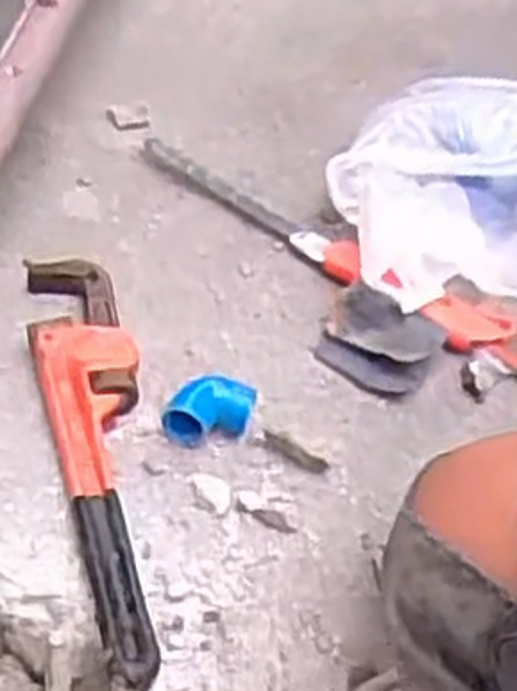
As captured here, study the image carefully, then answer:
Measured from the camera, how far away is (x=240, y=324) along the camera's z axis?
71.8 cm

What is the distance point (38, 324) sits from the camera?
25.82 inches

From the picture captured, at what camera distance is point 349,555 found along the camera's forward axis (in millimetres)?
617

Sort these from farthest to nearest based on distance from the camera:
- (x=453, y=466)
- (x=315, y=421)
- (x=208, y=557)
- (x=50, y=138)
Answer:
(x=50, y=138), (x=315, y=421), (x=208, y=557), (x=453, y=466)

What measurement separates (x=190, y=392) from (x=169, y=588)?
0.111 metres

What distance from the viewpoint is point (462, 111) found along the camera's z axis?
0.755 m

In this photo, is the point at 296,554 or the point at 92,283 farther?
the point at 92,283

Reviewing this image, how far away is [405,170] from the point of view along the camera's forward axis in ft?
2.486

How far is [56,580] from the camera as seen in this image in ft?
1.897

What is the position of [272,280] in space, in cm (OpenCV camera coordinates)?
(0.9, -4.0, 74.9)

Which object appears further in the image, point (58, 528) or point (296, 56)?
point (296, 56)

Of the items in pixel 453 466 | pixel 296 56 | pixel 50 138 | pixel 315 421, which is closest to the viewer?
pixel 453 466

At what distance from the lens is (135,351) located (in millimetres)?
658

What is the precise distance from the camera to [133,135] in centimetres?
80.1

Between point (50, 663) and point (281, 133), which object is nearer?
point (50, 663)

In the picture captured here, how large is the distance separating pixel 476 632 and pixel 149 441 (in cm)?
22.4

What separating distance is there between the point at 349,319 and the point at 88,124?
0.232 metres

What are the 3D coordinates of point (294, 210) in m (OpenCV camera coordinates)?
(0.023, -0.088, 0.795)

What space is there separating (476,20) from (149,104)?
299 millimetres

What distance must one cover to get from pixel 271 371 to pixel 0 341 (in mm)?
155

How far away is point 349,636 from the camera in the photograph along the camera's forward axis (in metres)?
0.583

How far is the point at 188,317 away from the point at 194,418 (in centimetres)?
9.1

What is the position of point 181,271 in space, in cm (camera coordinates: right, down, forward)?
(-4.7, -4.5, 73.9)
